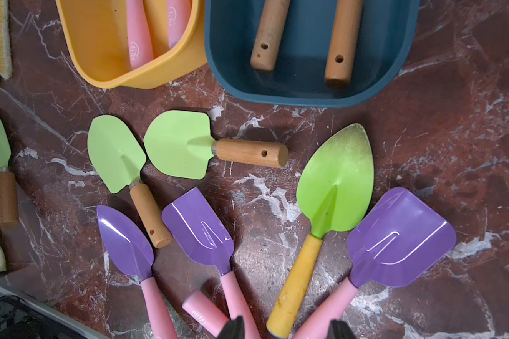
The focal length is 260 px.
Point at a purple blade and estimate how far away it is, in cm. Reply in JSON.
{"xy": [404, 236], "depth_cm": 23.7}
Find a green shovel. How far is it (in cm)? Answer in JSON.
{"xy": [337, 179], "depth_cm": 26.1}
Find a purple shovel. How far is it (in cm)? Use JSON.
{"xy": [130, 251], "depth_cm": 35.5}
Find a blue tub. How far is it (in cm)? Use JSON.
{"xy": [294, 84], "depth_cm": 26.5}
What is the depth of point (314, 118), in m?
0.268
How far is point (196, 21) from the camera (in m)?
0.228
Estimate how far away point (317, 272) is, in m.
0.283
